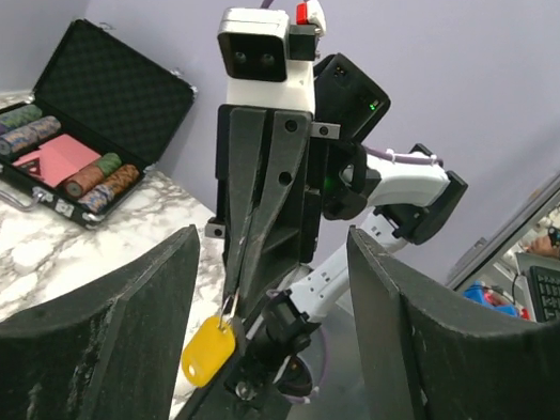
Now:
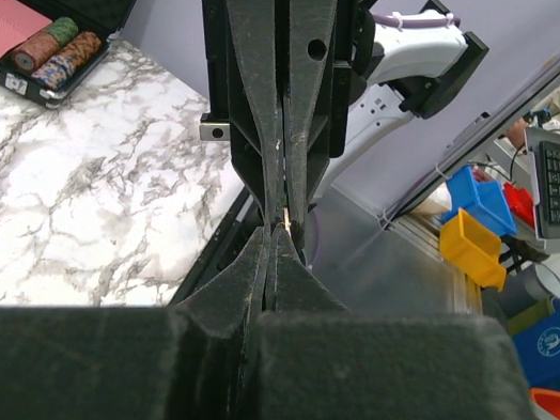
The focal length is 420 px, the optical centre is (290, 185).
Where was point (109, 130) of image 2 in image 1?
[137, 249]
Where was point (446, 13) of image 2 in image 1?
[430, 155]
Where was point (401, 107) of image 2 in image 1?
[394, 234]
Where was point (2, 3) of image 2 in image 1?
[64, 142]
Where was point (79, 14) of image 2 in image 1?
[124, 150]
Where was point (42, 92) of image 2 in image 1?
[84, 215]
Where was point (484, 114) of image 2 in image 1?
[482, 240]
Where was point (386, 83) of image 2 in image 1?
[381, 212]
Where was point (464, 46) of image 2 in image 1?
[447, 181]
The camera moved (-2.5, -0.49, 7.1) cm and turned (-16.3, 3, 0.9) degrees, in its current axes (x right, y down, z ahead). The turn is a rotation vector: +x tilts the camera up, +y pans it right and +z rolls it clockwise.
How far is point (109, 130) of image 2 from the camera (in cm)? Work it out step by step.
Match in image 1: (137, 249)
Lens distortion: small
Corrected for the turn = (137, 249) rotated by (16.3, -3, -0.9) degrees = (112, 131)
Shift in x = 112 - 109 = 3 px, too small to triangulate
Estimated depth ≈ 69.3 cm
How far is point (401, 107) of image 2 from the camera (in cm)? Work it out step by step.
Match in image 1: (394, 234)
Lens distortion: small
Corrected for the turn = (394, 234) rotated by (16.3, -3, -0.9) degrees = (371, 112)
Shift in x = 371 - 401 = -30 px
Pixels from centre = 371 - 290 = 81 px
Depth = (focal length * move right - pixels from centre * move ahead) / shift = (420 * (-2.5) - 81 * 7.1) / (-30) = (-1050 - 575.1) / (-30) = -1625.1 / (-30) = 54.2 cm
